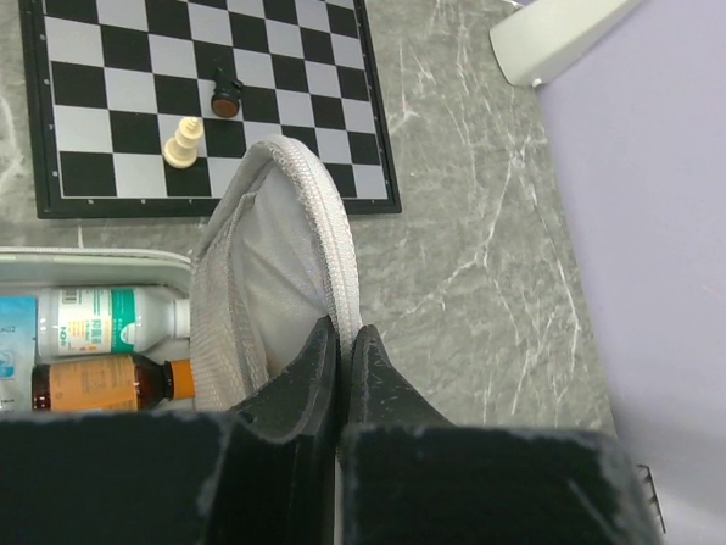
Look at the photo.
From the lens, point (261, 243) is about 7.2in away.
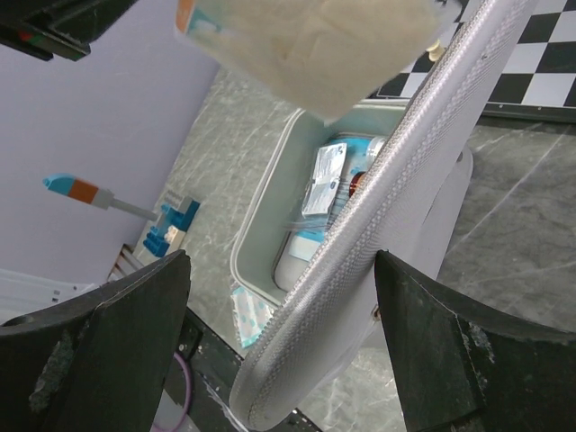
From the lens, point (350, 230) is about 4.4in away.
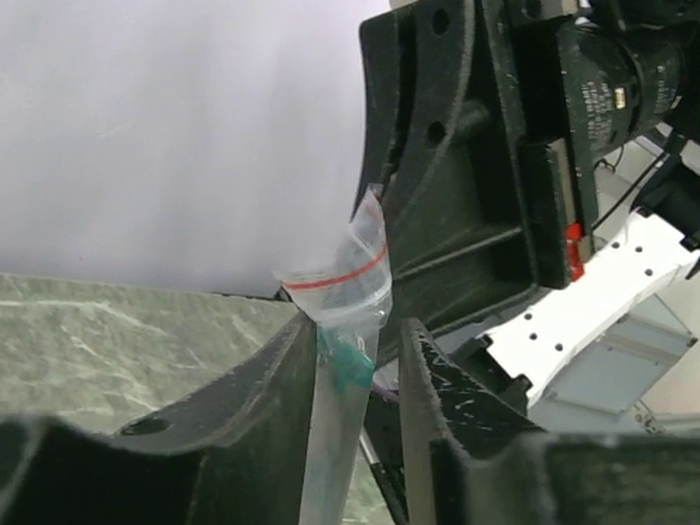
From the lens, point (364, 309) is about 6.3in away.
